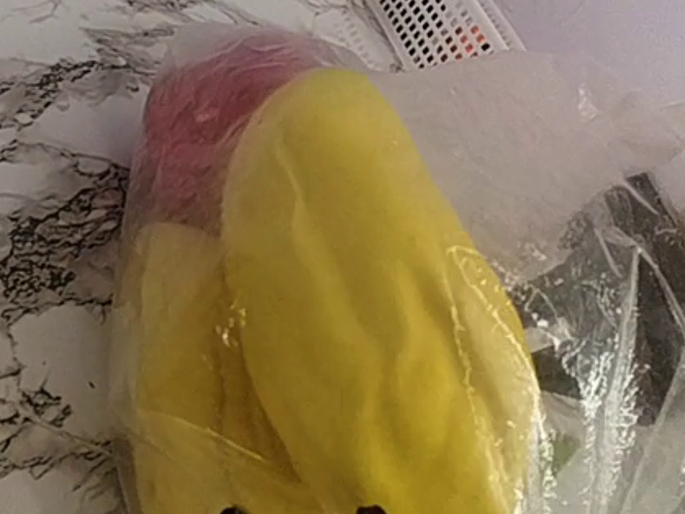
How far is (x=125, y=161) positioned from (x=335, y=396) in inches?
5.50

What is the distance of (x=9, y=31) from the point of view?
0.170m

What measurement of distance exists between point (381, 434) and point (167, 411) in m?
0.048

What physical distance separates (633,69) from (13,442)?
76.9 cm

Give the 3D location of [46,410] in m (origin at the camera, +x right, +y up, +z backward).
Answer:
(-0.078, -0.042, -0.129)

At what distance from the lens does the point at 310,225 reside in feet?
0.343

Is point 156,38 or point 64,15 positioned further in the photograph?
point 156,38

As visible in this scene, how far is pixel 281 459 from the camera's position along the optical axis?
104 millimetres

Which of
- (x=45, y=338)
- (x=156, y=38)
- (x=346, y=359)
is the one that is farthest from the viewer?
(x=156, y=38)

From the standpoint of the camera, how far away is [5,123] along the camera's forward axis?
6.13 inches

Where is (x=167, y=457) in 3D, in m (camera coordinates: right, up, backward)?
(-0.037, -0.044, -0.111)

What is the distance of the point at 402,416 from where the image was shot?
0.092m

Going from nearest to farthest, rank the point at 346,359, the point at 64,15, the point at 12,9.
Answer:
the point at 346,359 < the point at 12,9 < the point at 64,15

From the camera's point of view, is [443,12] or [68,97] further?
[443,12]

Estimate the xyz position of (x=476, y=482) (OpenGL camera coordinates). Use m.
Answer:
(0.024, -0.040, -0.091)

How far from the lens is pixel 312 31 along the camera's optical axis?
1.317ft

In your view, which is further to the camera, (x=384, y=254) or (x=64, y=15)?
(x=64, y=15)

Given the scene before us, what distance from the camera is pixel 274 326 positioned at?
0.103m

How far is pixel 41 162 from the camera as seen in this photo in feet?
0.531

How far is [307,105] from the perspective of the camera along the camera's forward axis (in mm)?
113

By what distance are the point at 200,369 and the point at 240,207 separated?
35mm

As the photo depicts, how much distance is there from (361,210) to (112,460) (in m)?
0.100

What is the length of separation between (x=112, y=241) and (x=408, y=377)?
12.1 centimetres
